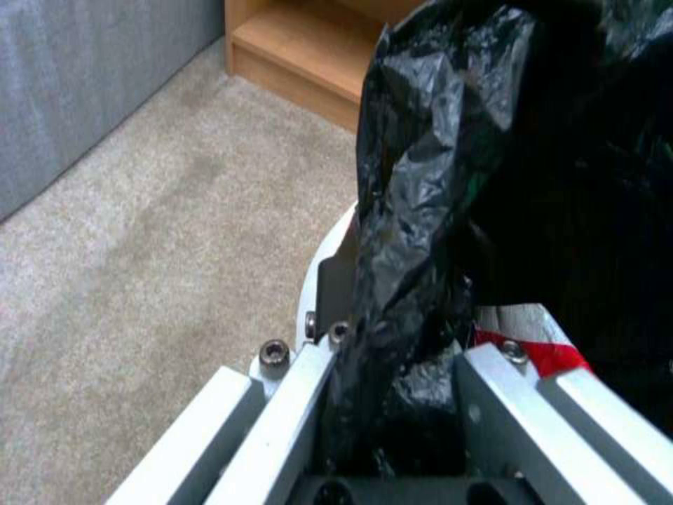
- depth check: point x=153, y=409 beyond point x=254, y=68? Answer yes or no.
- no
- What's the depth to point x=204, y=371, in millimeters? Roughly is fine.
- 388 mm
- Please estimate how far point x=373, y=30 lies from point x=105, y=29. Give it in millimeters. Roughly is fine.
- 526 mm
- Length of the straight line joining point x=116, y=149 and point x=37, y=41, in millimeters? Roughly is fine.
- 147 mm
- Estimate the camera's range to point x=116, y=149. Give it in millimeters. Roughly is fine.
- 538 mm
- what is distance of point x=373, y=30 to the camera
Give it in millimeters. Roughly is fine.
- 778 mm
